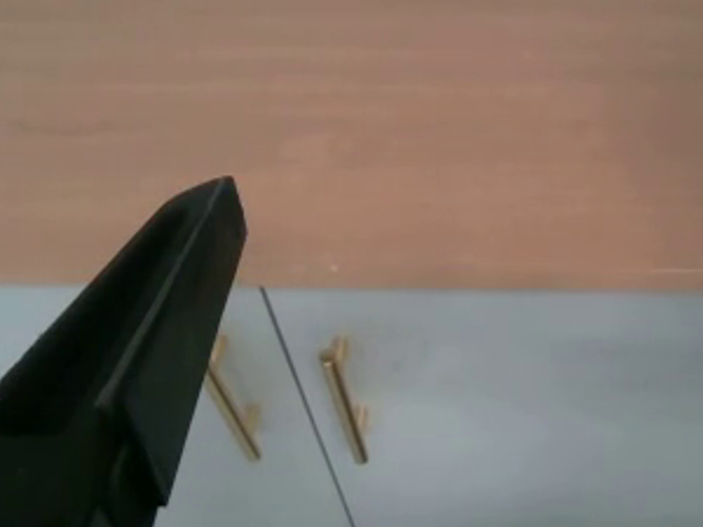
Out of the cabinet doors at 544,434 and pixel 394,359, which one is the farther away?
The cabinet doors at 544,434.
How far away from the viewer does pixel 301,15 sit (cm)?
58.5 centimeters.
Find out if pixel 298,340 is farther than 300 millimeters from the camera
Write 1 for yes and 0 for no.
1
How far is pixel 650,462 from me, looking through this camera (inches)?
25.0 inches.
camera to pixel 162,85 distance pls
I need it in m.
0.546 meters.
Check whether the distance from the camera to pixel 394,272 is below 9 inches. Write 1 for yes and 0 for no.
0
